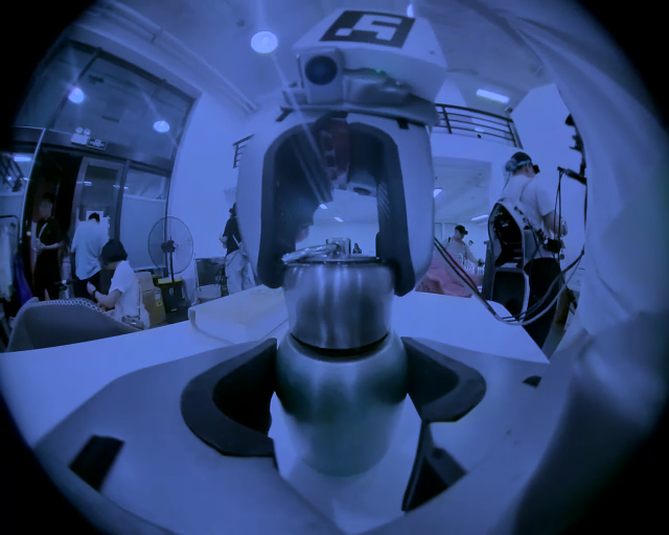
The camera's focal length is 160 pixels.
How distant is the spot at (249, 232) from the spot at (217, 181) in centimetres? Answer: 427.2 cm
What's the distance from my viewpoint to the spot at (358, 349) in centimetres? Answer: 6.2 cm
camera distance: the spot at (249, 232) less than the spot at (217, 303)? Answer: Yes
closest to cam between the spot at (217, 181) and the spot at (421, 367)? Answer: The spot at (421, 367)
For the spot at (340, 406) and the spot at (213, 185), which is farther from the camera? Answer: The spot at (213, 185)
